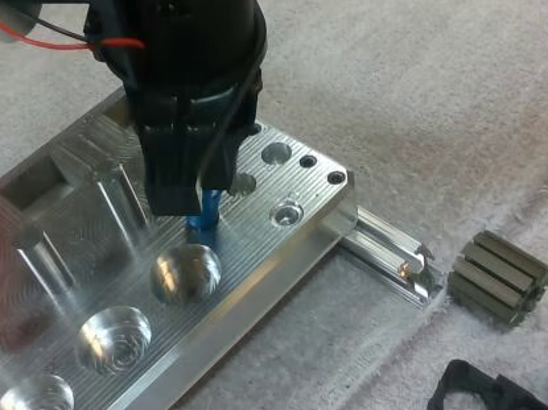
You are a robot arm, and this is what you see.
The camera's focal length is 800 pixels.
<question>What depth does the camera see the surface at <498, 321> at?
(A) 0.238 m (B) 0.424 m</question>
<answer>B</answer>
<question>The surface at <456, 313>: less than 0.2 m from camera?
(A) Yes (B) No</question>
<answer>B</answer>
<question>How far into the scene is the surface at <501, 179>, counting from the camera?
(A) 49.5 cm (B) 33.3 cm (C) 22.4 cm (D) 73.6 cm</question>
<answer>A</answer>
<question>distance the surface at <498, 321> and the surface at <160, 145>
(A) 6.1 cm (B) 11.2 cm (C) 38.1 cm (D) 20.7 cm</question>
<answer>D</answer>
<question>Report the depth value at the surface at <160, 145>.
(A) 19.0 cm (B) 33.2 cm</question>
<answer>B</answer>
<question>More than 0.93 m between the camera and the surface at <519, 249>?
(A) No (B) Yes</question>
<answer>A</answer>
